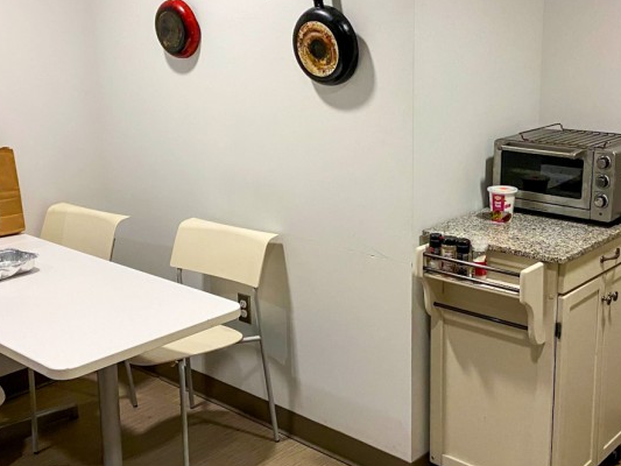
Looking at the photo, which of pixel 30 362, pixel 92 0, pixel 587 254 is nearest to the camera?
pixel 30 362

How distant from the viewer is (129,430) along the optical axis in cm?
303

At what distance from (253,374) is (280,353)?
20 cm

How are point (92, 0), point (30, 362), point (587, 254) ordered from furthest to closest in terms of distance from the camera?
point (92, 0)
point (587, 254)
point (30, 362)

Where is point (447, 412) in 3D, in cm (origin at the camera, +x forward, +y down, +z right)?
(246, 59, 45)

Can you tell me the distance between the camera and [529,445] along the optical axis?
227cm

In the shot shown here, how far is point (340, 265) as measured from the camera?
102 inches

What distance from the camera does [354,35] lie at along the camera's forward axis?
2.32m

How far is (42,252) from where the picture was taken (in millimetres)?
2839

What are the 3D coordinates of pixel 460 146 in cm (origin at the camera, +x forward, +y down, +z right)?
(245, -29, 50)

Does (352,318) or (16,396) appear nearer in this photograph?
(352,318)

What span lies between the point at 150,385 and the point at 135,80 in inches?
53.2

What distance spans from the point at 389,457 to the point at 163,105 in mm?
1651

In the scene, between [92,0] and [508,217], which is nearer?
[508,217]

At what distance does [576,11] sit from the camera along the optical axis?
263cm

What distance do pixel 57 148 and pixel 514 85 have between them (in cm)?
199

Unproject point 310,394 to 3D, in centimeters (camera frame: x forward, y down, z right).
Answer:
(282, 60, 0)

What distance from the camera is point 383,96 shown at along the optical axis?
7.59 ft

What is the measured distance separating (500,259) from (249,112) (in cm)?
109

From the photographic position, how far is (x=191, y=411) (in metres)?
3.19

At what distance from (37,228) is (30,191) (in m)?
0.17

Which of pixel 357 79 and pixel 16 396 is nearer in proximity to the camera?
pixel 357 79

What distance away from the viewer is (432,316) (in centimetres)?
239
